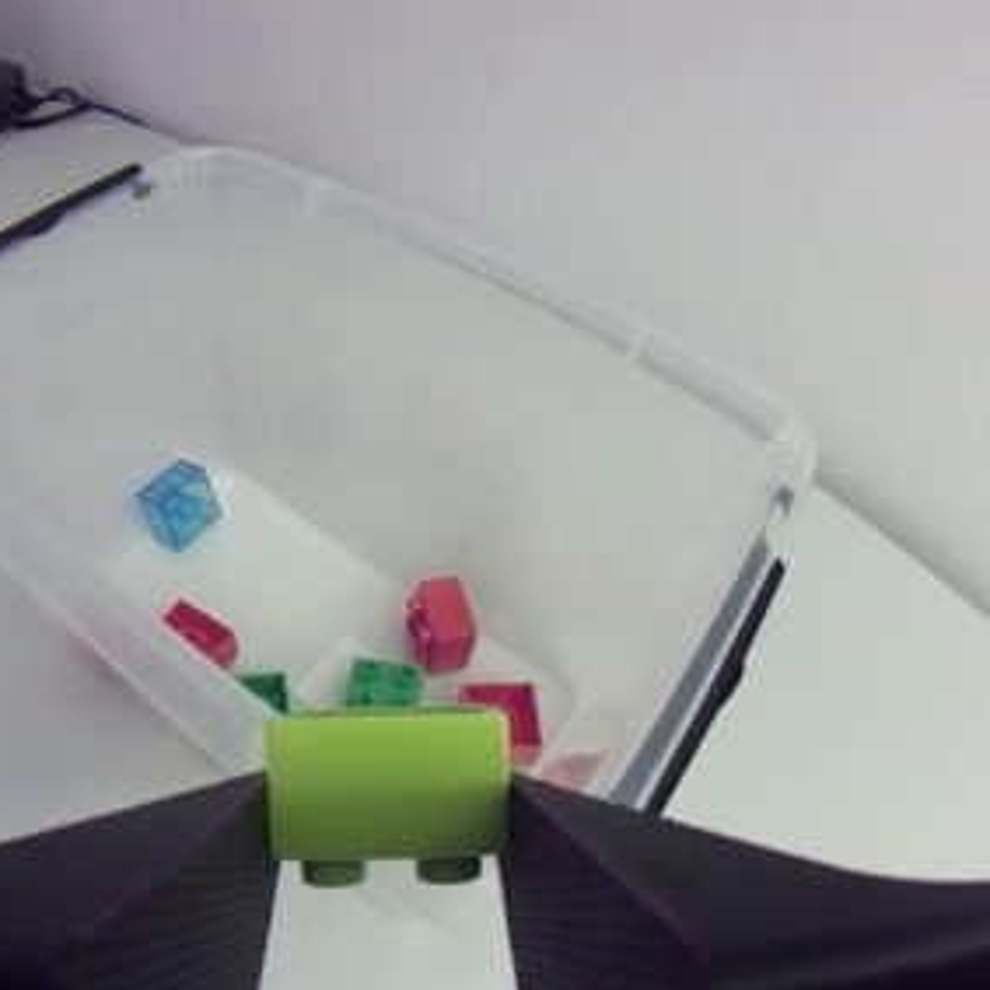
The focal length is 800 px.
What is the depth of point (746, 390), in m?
0.234
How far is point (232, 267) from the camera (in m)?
0.335
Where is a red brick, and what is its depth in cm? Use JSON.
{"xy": [439, 620], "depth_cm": 34.5}
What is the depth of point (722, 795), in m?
0.340
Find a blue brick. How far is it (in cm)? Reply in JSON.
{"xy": [173, 508], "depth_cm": 37.8}
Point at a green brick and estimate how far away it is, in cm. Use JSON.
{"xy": [383, 781], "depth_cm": 10.0}
